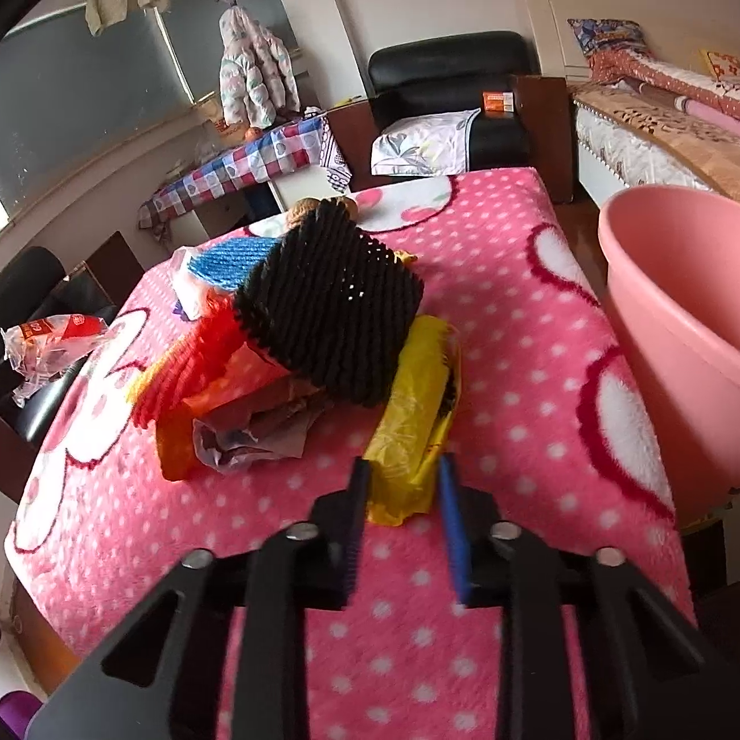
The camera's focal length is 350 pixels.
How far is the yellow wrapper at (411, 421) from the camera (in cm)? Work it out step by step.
Physical size ≈ 2.6 cm
Edges: (383, 415), (448, 431)
Size in pixels = √((448 − 383)² + (431 − 415)²) = 67 px
Distance from the camera = focal length × physical size ÷ size in pixels = 350 × 2.6 ÷ 67 = 13.6 cm
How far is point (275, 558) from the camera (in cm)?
6.6
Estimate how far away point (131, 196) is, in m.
1.368
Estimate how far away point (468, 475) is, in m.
0.132
